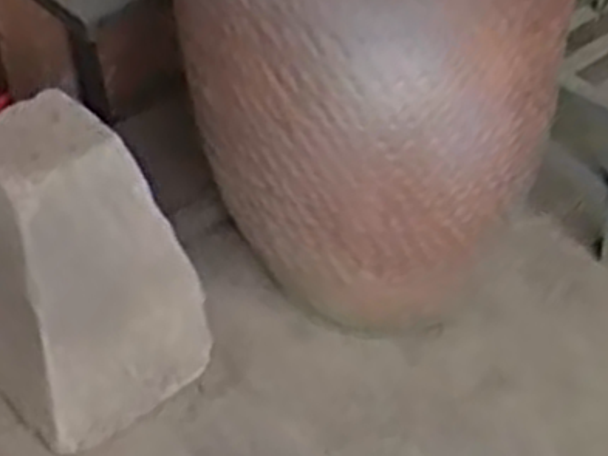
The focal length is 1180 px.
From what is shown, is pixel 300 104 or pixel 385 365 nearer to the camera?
pixel 300 104

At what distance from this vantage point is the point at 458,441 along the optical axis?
1176mm

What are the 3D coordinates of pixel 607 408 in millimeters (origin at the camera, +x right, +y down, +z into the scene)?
(307, 183, 1193)

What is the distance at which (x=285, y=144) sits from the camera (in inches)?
42.17

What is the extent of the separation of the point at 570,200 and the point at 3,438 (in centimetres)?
68.7

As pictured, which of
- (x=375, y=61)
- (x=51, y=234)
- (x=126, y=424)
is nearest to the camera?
(x=375, y=61)

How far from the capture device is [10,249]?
1.100 m

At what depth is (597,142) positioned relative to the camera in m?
1.273

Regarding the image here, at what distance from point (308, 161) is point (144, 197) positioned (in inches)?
6.42

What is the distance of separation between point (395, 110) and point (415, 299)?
27.3 cm

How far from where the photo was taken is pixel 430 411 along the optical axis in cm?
120.4

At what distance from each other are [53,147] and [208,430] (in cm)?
33.7

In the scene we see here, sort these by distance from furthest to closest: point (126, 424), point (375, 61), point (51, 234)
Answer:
point (126, 424) → point (51, 234) → point (375, 61)

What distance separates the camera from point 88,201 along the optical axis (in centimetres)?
108.3

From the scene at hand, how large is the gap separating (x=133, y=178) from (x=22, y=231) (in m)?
0.112

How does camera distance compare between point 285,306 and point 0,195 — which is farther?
point 285,306

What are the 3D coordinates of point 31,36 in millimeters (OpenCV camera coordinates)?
(-346, -243, 1511)

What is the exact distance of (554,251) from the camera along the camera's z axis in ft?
4.547

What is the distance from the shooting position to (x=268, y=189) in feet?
3.716

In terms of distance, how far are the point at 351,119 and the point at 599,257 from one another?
1.557ft

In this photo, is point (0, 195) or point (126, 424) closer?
point (0, 195)

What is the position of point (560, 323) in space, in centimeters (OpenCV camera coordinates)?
(27.8, 10.4, 128.0)

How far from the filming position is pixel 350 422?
1.204 m
